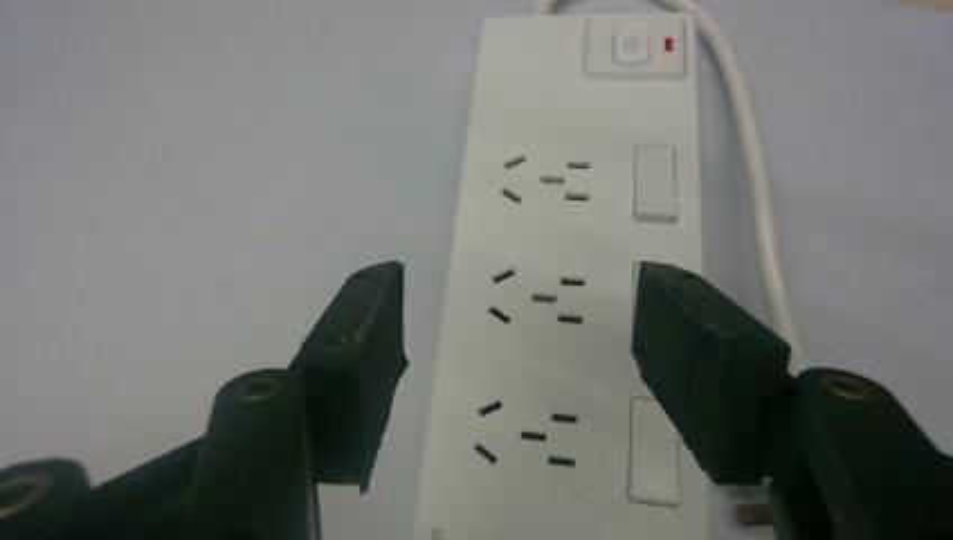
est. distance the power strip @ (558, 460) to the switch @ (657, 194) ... 9.3 cm
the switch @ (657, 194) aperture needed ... 1.3 cm
